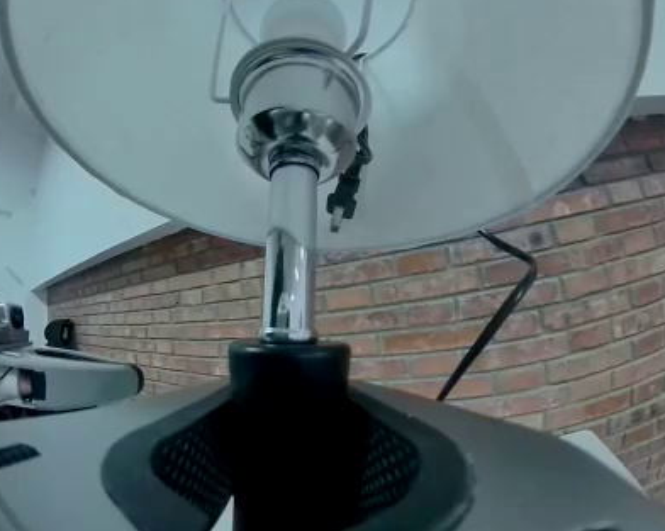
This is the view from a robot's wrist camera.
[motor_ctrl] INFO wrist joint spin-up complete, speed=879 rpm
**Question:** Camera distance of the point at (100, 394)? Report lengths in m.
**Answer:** About 0.119 meters

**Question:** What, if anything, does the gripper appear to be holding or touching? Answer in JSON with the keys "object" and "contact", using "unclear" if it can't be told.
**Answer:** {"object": "the black base of the shiny post", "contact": "appears to be touching"}

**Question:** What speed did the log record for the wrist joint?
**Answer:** 879 rpm

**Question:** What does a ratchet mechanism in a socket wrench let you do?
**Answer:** It lets you turn a fastener in one direction while swinging the handle back freely without removing the tool.

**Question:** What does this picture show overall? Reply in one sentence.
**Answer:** It is a close view looking up under a pale lampshade on a shiny metal post, with grey and black equipment below and a brick wall behind.

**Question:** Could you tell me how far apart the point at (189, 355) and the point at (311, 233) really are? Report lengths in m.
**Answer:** About 0.904 meters

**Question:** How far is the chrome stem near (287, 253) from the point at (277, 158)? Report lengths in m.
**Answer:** About 0.038 meters

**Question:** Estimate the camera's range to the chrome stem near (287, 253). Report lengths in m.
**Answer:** About 0.084 meters

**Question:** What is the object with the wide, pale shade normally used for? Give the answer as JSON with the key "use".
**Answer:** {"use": "lighting a room"}

